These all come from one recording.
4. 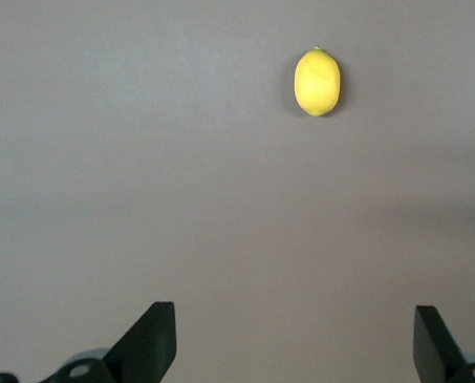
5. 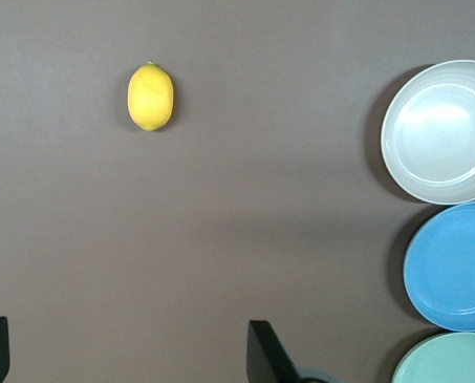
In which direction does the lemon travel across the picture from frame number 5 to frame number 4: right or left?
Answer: Right.
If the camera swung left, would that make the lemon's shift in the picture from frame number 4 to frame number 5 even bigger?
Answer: No.
